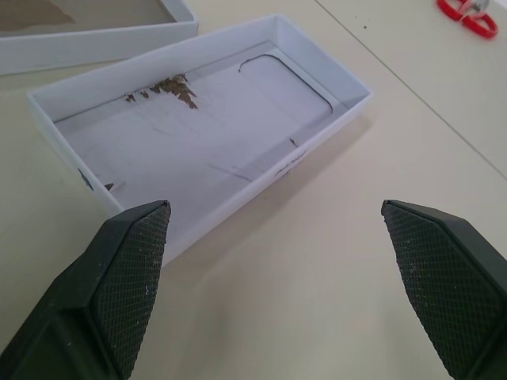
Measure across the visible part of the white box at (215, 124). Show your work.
True size ≈ 10.6 cm
Edge pixels: (158, 49), (264, 188)
Size in pixels = √((264 - 158)² + (188 - 49)²) = 175 px
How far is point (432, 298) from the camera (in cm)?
7.6
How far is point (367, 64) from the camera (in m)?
0.304
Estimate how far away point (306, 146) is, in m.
0.191
